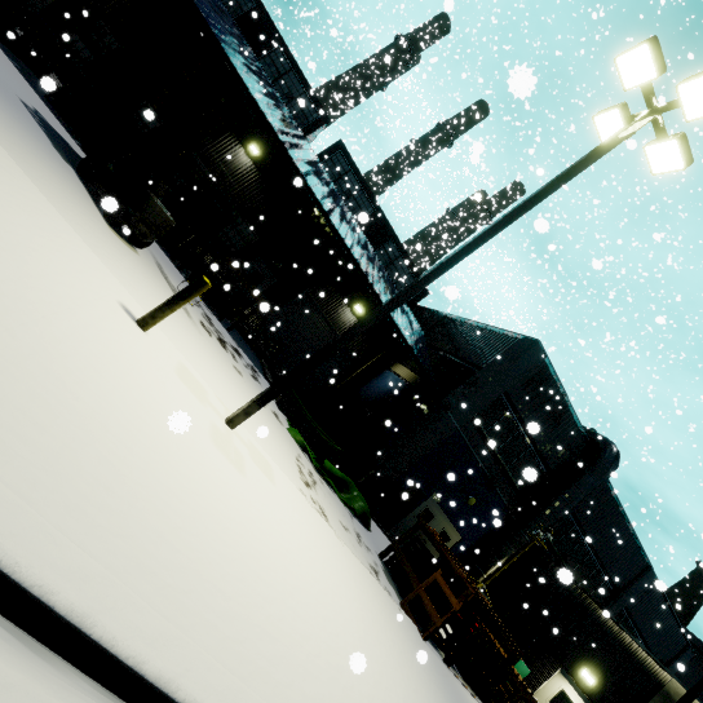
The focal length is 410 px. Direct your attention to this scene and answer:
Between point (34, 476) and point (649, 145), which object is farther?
point (649, 145)

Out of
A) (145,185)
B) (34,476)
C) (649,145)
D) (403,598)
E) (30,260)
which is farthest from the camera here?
(403,598)

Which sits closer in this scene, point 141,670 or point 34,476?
point 141,670

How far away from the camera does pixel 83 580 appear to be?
2253 millimetres

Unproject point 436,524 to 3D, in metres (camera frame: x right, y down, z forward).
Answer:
(3.79, 7.68, 18.70)

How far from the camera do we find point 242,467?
6.05m

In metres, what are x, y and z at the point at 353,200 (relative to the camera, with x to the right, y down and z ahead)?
(0.12, -9.11, 24.65)

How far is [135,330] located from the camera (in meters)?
5.76

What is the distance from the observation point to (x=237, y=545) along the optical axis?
424 centimetres

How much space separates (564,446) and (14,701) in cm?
2139

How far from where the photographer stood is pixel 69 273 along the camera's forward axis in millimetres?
4951

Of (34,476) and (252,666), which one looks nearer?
(34,476)

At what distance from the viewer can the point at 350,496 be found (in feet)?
45.2

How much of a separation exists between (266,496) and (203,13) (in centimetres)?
1540

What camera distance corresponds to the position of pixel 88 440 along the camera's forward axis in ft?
10.4

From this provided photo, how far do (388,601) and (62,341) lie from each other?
825 cm

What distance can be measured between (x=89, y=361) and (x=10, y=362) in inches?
41.6

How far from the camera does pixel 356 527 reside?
40.7ft

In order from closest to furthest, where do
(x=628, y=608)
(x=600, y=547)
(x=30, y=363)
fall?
(x=30, y=363) → (x=600, y=547) → (x=628, y=608)

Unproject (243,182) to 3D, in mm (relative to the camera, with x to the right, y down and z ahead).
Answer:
(-5250, -8237, 19918)

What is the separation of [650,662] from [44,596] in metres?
19.0

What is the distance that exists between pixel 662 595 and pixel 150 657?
104 feet

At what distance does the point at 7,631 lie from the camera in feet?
6.58
